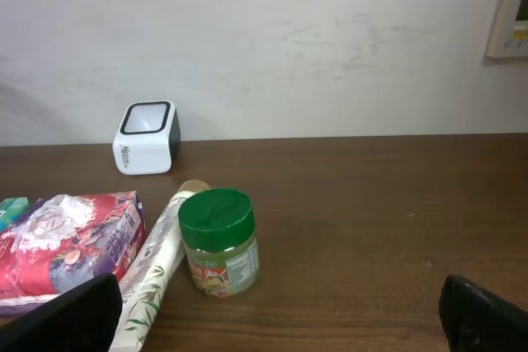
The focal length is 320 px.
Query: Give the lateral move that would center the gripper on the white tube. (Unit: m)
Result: left by 0.114 m
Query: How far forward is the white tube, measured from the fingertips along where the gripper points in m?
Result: about 0.138 m
